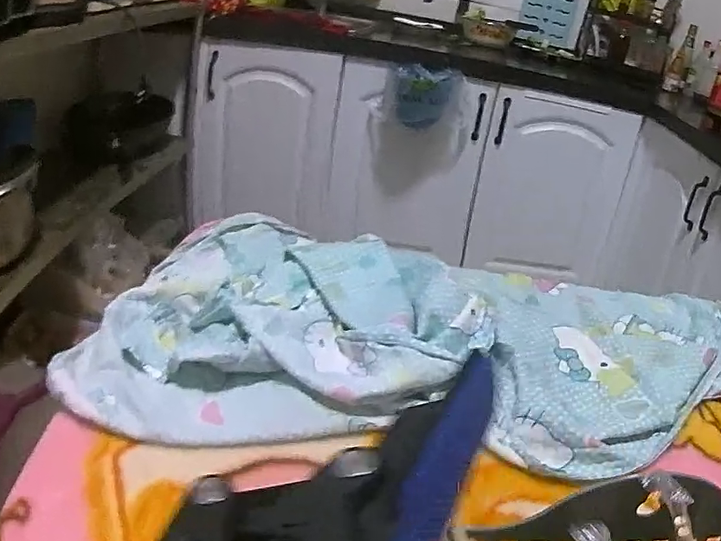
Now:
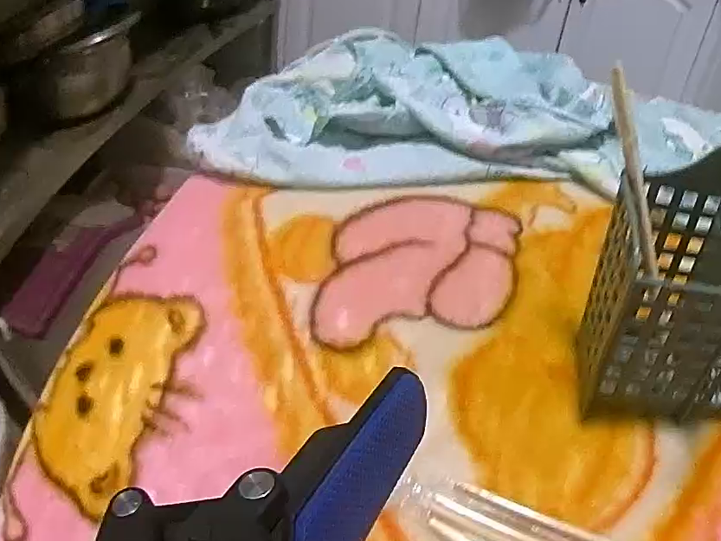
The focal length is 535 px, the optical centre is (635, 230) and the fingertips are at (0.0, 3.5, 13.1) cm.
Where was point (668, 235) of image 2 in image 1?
out of view
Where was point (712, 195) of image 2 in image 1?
[562, 538]
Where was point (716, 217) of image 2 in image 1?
out of view
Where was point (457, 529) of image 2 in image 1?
out of view
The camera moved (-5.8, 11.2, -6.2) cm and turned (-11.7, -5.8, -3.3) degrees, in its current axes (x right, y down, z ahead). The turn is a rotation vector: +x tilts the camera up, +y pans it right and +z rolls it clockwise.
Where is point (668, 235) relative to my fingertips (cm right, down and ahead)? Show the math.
Same point in image 1: out of view, so can't triangulate
Depth: about 31.1 cm
Right of the camera = (x - centre x) * depth / focal length = (668 - 635) * 31.1 / 535 = 1.9 cm
Down from the camera = (y - centre y) * depth / focal length = (235 - 230) * 31.1 / 535 = 0.3 cm
Offset = (right, down, depth) - fingertips = (1.9, 0.3, 31.1) - (0.0, 3.5, 13.1) = (1.9, -3.2, 18.0) cm
If I closed now, would that point be between the fingertips? no
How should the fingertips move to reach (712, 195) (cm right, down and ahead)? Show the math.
Same point in image 1: (562, 538)
Lens distortion: too large to triangulate
Depth: about 29.8 cm
Right of the camera = (x - centre x) * depth / focal length = (712 - 635) * 29.8 / 535 = 4.3 cm
Down from the camera = (y - centre y) * depth / focal length = (195 - 230) * 29.8 / 535 = -1.9 cm
Offset = (right, down, depth) - fingertips = (4.3, -1.9, 29.8) - (0.0, 3.5, 13.1) = (4.3, -5.4, 16.7) cm
If I closed now, would that point be between the fingertips? no
